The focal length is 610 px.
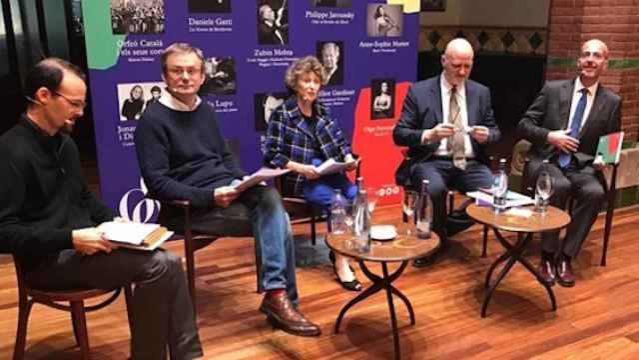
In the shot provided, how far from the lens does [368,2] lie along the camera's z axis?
13.8 ft

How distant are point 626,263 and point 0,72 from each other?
5290 millimetres

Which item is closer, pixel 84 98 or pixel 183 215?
pixel 84 98

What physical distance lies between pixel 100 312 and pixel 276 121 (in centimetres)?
136

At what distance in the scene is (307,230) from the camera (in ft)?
14.0

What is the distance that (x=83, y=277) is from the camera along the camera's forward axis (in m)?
2.15

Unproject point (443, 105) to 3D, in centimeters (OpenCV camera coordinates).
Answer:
(74, -44, 363)

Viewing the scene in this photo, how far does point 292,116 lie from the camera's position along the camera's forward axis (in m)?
3.39

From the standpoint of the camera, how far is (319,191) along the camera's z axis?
3328mm

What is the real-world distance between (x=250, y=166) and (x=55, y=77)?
2035 mm

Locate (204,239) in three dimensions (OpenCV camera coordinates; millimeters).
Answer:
(-549, 283, 2896)

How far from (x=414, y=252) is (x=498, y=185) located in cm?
83

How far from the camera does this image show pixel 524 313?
3.04 m

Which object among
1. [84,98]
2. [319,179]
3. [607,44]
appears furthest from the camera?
[607,44]

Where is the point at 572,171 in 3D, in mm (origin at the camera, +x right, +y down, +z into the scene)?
(1495, -50, 3592)

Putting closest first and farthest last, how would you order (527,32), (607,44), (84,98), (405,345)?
(84,98)
(405,345)
(607,44)
(527,32)

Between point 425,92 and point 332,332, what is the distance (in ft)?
5.17

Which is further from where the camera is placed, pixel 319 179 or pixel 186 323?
pixel 319 179

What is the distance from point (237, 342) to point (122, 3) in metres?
2.04

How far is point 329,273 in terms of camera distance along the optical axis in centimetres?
353

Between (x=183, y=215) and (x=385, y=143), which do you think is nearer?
(x=183, y=215)

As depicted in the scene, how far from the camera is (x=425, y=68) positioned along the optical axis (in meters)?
7.55

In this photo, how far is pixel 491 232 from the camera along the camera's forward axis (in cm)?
425
